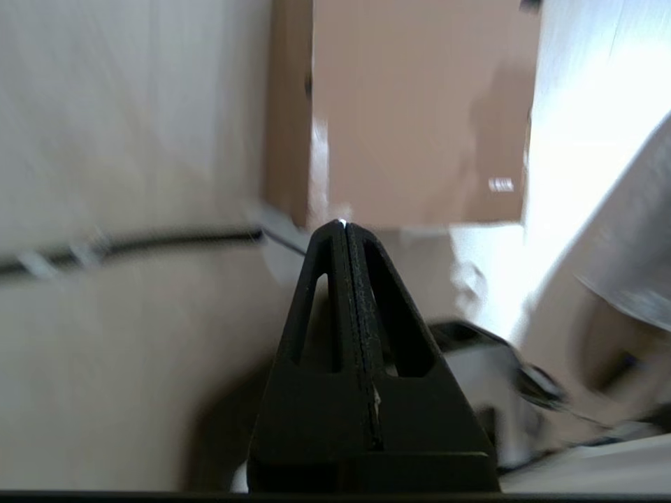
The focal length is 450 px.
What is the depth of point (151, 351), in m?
0.664
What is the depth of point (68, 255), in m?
0.585
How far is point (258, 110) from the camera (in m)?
0.603
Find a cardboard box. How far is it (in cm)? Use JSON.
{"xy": [402, 74], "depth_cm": 54.4}
